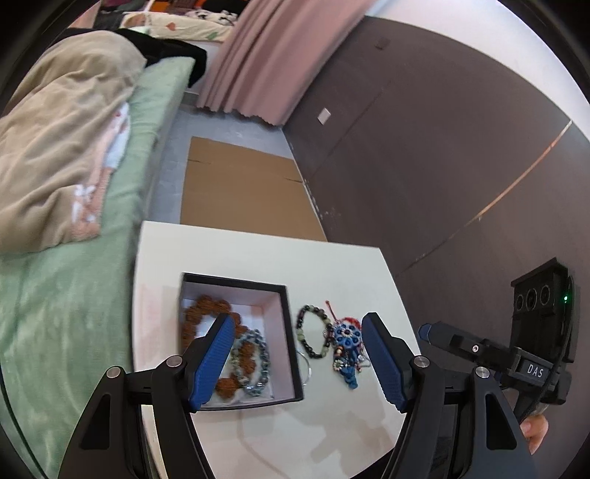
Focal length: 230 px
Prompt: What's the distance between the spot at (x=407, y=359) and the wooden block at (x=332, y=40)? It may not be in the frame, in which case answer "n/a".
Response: n/a

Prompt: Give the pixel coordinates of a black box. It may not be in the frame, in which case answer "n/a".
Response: (x=235, y=283)

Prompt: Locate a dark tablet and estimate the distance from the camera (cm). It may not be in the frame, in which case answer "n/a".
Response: n/a

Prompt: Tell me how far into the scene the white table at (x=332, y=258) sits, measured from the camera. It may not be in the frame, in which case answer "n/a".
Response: 37.6cm.

